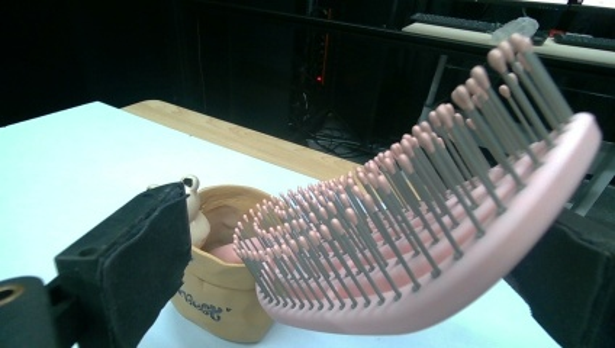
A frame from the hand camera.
depth to pixel x=337, y=167 ... 42.7 cm.
depth to the pouch at x=218, y=289 ... 17.1 cm.
depth to pixel x=202, y=328 ... 20.4 cm.
depth to pixel x=145, y=73 ... 126.7 cm.
depth to pixel x=593, y=22 ... 115.6 cm.
depth to pixel x=287, y=89 ... 157.3 cm.
pixel x=585, y=25 depth ... 117.1 cm.
